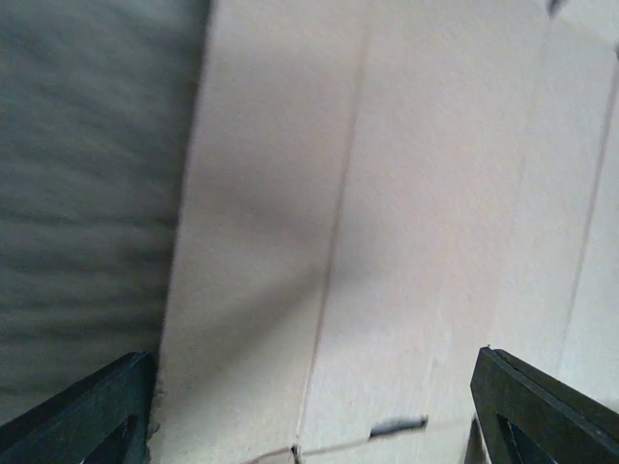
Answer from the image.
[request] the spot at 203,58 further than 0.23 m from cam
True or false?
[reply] false
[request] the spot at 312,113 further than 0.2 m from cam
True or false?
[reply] false
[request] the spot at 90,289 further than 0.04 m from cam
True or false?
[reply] true
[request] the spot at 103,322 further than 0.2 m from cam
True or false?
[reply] false
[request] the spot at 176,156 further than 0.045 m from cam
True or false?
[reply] true
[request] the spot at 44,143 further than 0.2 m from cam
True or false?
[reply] false
